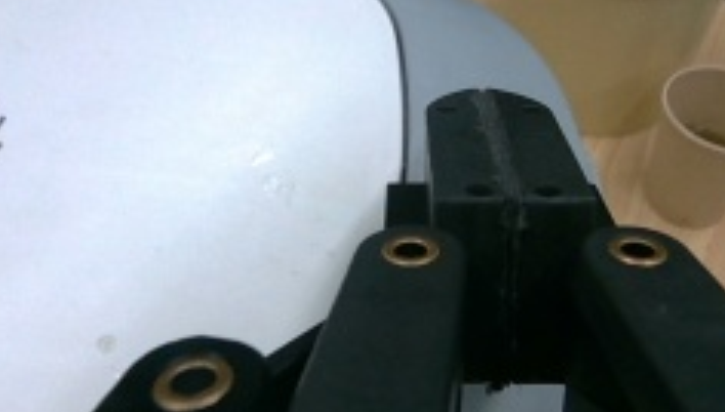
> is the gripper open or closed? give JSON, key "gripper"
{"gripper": "closed"}
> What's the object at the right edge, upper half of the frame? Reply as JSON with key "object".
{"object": "cup"}
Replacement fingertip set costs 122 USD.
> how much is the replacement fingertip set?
122 USD
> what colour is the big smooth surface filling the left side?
White, slightly bluish
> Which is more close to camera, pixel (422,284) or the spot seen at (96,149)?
Pixel (422,284).
